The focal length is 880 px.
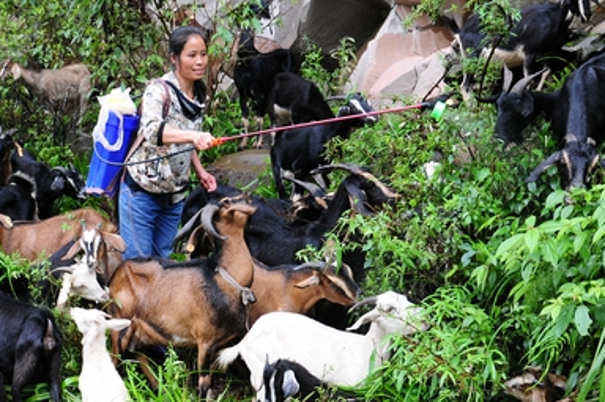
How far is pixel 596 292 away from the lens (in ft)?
10.3

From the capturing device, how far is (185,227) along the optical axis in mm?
5368

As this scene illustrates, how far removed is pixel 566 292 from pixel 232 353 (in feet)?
6.71

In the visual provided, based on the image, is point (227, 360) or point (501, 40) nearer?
point (227, 360)

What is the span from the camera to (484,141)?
4.98m

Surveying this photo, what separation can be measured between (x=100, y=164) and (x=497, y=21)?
279cm

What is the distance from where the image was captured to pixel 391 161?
5.80 m

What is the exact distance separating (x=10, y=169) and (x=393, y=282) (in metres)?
3.56

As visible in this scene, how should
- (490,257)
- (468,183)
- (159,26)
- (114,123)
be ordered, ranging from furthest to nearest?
(159,26) > (114,123) > (468,183) > (490,257)

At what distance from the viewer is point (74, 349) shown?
5112 mm

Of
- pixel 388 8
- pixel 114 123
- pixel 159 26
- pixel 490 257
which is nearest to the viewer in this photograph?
pixel 490 257

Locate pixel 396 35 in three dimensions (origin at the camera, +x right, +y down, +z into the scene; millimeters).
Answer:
(938, -1658, 8960)

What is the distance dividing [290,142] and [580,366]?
3.84 m

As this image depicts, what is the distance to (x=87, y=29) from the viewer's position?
7.33m

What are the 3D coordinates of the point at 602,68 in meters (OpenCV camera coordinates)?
(1.67, -0.73, 4.98)

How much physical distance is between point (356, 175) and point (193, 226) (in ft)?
3.55

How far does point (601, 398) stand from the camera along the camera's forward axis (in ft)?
9.72

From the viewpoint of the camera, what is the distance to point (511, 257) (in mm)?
3555

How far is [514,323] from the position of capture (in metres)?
3.86

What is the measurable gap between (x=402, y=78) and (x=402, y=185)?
3.28m

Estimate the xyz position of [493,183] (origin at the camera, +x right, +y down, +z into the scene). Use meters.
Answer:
(1.01, -0.09, 4.67)

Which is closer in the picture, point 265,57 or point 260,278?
point 260,278
